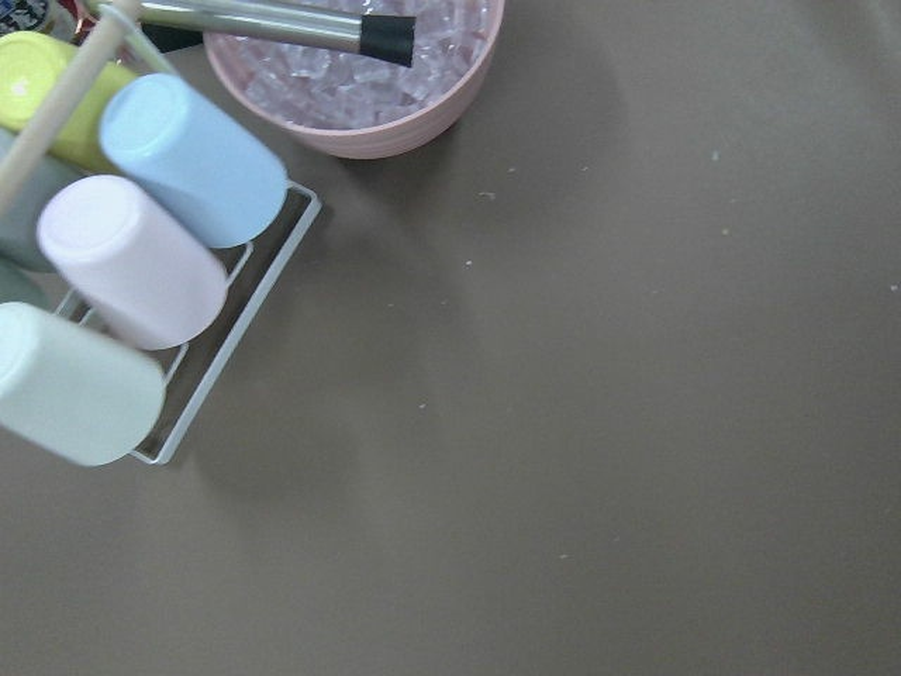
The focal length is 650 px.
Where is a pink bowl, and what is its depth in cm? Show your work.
Location: (359, 71)
Edge pixels: (218, 79), (483, 79)
Apparent span = 483 − 218 = 265 px
Real span ≈ 18.0 cm
Distance = focal length × real span ÷ apparent span = 650 × 18.0 ÷ 265 = 44.2 cm
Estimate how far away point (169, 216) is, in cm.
35.8
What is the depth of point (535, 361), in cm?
45.3
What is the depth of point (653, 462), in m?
0.429
